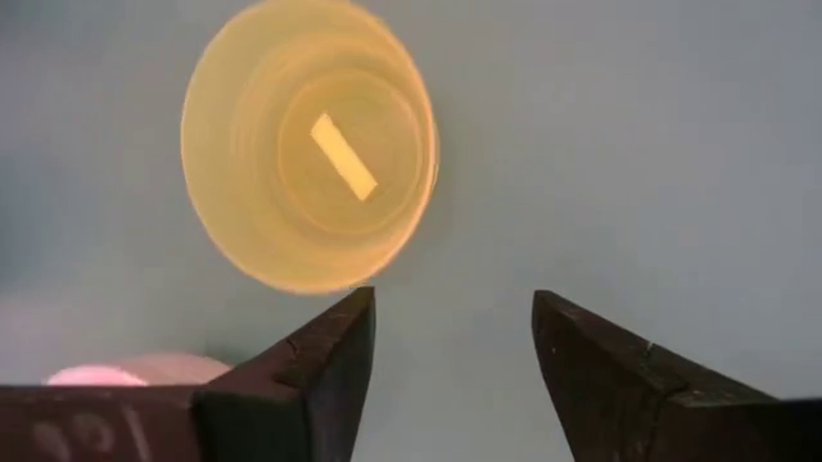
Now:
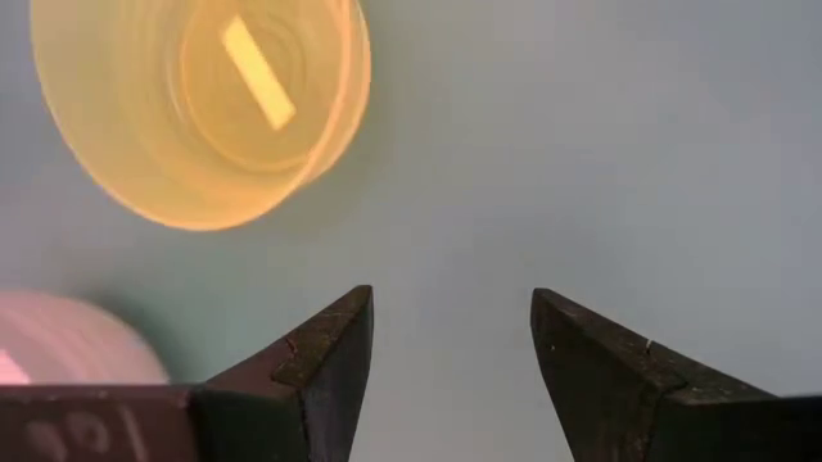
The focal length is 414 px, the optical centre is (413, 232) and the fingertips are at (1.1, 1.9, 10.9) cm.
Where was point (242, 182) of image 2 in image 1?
[338, 246]
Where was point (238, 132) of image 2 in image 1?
[329, 205]
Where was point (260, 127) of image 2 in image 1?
[346, 199]
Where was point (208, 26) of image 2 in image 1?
[300, 124]
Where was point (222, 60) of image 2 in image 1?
[312, 150]
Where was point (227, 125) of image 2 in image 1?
[320, 200]
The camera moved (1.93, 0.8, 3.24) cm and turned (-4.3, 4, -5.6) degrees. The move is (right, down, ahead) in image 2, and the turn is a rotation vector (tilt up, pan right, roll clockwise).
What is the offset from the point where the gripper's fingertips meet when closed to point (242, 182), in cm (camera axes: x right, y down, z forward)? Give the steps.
In image 1: (338, 246)
Lens distortion: small
Corrected for the turn = (338, 246) rotated by (4.3, -4, 5.6) degrees = (308, 206)
Disparity in x = 308 - 242 = 66 px
Pixels from centre = 308 - 413 = -105 px
Depth = (focal length · move right - pixels from centre · move ahead) / disparity = (414 · 1.93 - (-105) · 3.24) / 66 = (799.02 - (-340.2)) / 66 = 1139.22 / 66 = 17.3 cm
Right of the camera = (x - centre x) · depth / focal length = (242 - 413) · 17.3 / 414 = -7.1 cm
Down from the camera = (y - centre y) · depth / focal length = (182 - 232) · 17.3 / 414 = -2.1 cm
Offset = (right, down, depth) - fingertips = (-7.1, -2.1, 17.3) - (1.1, 1.9, 10.9) = (-8.2, -4.0, 6.4) cm
If I closed now, would that point be between the fingertips? no
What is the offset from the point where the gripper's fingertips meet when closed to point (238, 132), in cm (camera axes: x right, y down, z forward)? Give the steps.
In image 1: (329, 205)
Lens distortion: small
Corrected for the turn = (329, 205) rotated by (4.3, -4, 5.6) degrees = (302, 163)
Disparity in x = 302 - 238 = 64 px
Pixels from centre = 302 - 413 = -111 px
Depth = (focal length · move right - pixels from centre · move ahead) / disparity = (414 · 1.93 - (-111) · 3.24) / 64 = (799.02 - (-359.64)) / 64 = 1158.66 / 64 = 18.1 cm
Right of the camera = (x - centre x) · depth / focal length = (238 - 413) · 18.1 / 414 = -7.7 cm
Down from the camera = (y - centre y) · depth / focal length = (132 - 232) · 18.1 / 414 = -4.4 cm
Offset = (right, down, depth) - fingertips = (-7.7, -4.4, 18.1) - (1.1, 1.9, 10.9) = (-8.8, -6.3, 7.2) cm
If I closed now, would that point be between the fingertips? no
